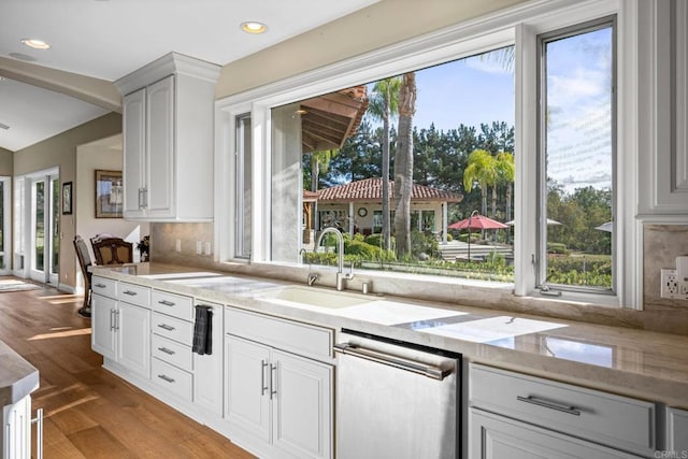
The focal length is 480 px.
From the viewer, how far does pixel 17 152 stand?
32.7ft

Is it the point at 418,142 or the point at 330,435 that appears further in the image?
the point at 418,142

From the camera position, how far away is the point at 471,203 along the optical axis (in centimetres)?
254

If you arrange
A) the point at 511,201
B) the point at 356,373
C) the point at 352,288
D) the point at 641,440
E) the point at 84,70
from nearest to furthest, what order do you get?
the point at 641,440 < the point at 356,373 < the point at 511,201 < the point at 352,288 < the point at 84,70

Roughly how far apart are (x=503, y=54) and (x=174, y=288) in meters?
2.38

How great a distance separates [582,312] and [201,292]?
2045mm

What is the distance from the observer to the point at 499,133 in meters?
2.41

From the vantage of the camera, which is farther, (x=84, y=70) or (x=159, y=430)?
(x=84, y=70)

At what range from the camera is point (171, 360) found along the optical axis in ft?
10.3

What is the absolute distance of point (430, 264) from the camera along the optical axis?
272 centimetres

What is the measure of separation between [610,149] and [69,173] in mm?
8324

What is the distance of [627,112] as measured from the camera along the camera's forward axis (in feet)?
6.04

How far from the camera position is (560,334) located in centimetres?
176

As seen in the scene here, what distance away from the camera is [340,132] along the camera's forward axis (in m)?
3.26

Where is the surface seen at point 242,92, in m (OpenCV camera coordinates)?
(-0.78, -1.05, 3.65)

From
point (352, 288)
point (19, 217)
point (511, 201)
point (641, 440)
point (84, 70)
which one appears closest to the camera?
point (641, 440)

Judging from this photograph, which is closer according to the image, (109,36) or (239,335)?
(239,335)

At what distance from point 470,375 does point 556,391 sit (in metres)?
0.29

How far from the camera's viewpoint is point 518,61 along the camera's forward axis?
2.19m

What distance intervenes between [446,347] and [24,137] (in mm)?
9703

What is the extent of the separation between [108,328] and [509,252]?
3157 mm

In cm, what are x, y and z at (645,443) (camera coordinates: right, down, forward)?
(83, 59, 131)

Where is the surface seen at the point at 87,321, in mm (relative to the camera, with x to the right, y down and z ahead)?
(-3156, 1138, 5855)
